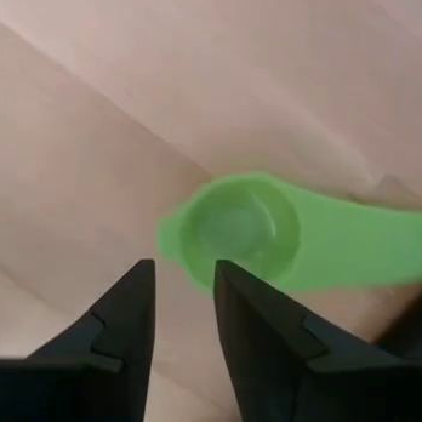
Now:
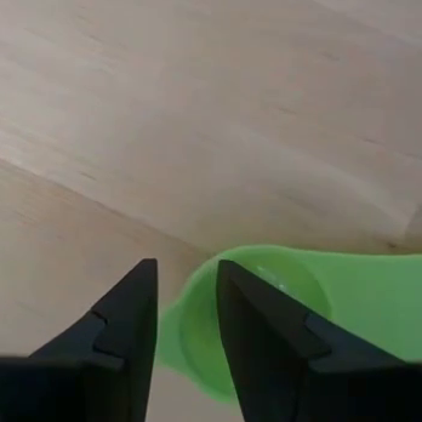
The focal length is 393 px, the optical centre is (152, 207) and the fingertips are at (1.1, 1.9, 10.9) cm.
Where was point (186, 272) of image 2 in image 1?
[191, 188]
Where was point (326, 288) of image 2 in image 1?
[301, 218]
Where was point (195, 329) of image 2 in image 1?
[192, 239]
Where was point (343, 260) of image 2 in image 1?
[318, 198]
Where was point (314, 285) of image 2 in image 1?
[291, 213]
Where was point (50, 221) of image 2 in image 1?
[87, 124]
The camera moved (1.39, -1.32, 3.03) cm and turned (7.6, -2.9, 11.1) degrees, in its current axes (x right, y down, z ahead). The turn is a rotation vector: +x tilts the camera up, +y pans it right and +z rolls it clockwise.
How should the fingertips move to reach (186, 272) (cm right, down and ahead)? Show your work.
Same point in image 1: (191, 188)
Lens distortion: small
With the camera's turn undone = (191, 188) rotated by (-7.6, 2.9, -11.1) degrees = (212, 231)
Shift in y = 231 − 272 = -41 px
Pixels from centre = 231 − 207 = 24 px
Depth = (focal length × move down − pixels from centre × move ahead) / shift = (393 × (-1.32) − 24 × 3.03) / (-41) = (-518.76 − 72.72) / (-41) = -591.48 / (-41) = 14.4 cm
Right of the camera = (x − centre x) × depth / focal length = (186 − 152) × 14.4 / 393 = 1.2 cm
Down from the camera = (y − centre y) × depth / focal length = (272 − 207) × 14.4 / 393 = 2.4 cm
From the fingertips = (right, down, depth) − fingertips = (1.2, 2.4, 14.4) − (1.1, 1.9, 10.9) = (0.1, 0.5, 3.5) cm
Between the fingers? no
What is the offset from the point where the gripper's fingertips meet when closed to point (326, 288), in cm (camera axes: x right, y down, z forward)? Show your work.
Same point in image 1: (301, 218)
Lens distortion: small
With the camera's turn undone = (301, 218) rotated by (-7.6, 2.9, -11.1) degrees = (330, 239)
Shift in y = 239 − 288 = -49 px
Pixels from centre = 239 − 207 = 32 px
Depth = (focal length × move down − pixels from centre × move ahead) / shift = (393 × (-1.32) − 32 × 3.03) / (-49) = (-518.76 − 96.96) / (-49) = -615.72 / (-49) = 12.6 cm
Right of the camera = (x − centre x) × depth / focal length = (326 − 152) × 12.6 / 393 = 5.6 cm
Down from the camera = (y − centre y) × depth / focal length = (288 − 207) × 12.6 / 393 = 2.6 cm
From the fingertips = (right, down, depth) − fingertips = (5.6, 2.6, 12.6) − (1.1, 1.9, 10.9) = (4.5, 0.7, 1.7) cm
Between the fingers? maybe
